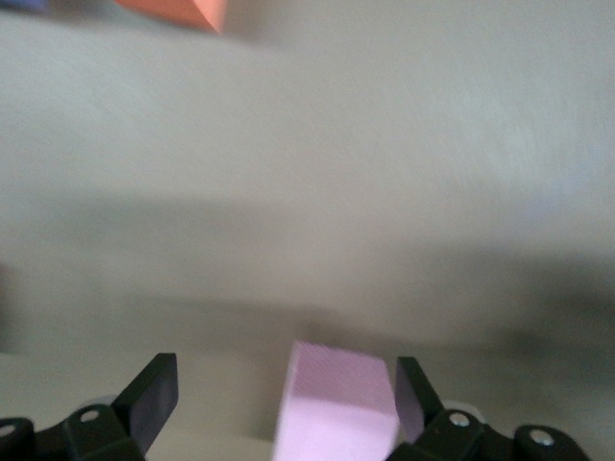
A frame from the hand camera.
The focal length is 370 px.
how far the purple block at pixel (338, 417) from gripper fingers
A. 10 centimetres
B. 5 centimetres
B
